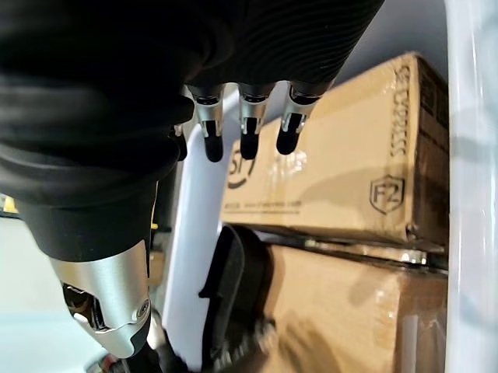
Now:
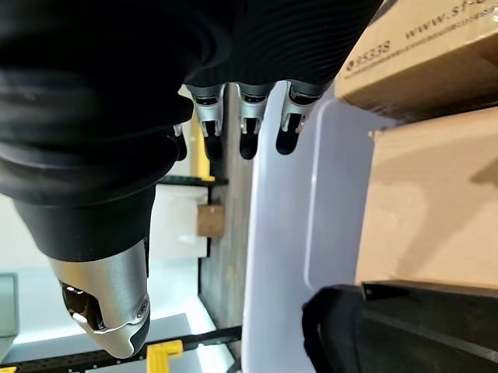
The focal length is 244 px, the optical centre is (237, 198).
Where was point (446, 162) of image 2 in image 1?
[281, 255]
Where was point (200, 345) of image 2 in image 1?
out of view
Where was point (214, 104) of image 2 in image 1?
on the gripper
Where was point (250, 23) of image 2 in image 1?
on the gripper
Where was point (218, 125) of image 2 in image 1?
on the gripper
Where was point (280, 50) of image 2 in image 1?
on the gripper
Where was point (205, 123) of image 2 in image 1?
on the gripper
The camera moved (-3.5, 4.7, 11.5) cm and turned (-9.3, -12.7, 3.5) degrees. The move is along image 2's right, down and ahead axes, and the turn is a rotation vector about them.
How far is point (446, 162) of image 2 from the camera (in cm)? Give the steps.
In image 1: (281, 255)
Lens distortion: small
Corrected for the turn = (281, 255) rotated by (9.3, 12.7, -3.5) degrees = (341, 212)
Disparity in x = 341 - 446 = -105 px
Pixels from centre = 341 - 237 = 104 px
Depth = (focal length * move right - pixels from centre * move ahead) / disparity = (244 * (-3.5) - 104 * 11.5) / (-105) = (-854 - 1196) / (-105) = -2050 / (-105) = 19.5 cm
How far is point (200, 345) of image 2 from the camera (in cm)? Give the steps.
In image 1: out of view, so can't triangulate
Depth by eye: about 65.3 cm
